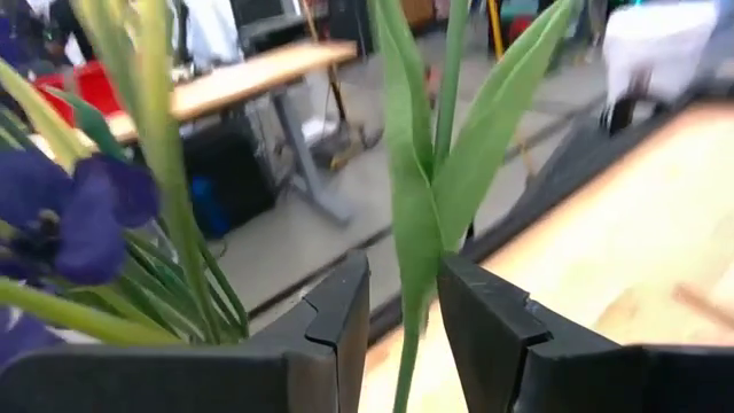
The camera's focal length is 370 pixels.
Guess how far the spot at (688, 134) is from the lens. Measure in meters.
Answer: I'd say 0.491 meters.
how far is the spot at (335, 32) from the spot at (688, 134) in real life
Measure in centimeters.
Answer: It's about 254.5 centimeters.
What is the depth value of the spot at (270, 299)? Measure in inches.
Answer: It's roughly 68.7 inches from the lens.
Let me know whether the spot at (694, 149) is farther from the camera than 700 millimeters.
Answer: no
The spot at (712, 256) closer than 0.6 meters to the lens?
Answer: yes
